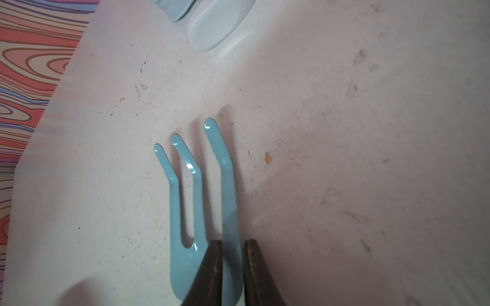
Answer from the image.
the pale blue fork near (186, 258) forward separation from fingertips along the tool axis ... 1.2 cm
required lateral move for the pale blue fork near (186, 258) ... left
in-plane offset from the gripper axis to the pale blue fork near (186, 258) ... left by 3.6 cm, down by 2.5 cm
